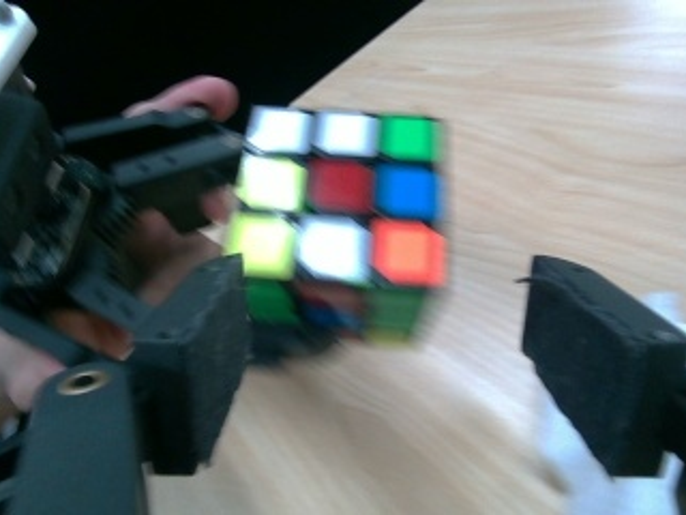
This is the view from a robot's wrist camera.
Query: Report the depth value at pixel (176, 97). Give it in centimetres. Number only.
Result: 18.4
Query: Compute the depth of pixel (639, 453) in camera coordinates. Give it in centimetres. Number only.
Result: 7.2
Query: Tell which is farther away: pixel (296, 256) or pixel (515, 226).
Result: pixel (515, 226)
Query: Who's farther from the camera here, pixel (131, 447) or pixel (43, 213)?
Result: pixel (43, 213)
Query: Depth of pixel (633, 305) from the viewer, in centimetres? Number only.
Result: 7.6
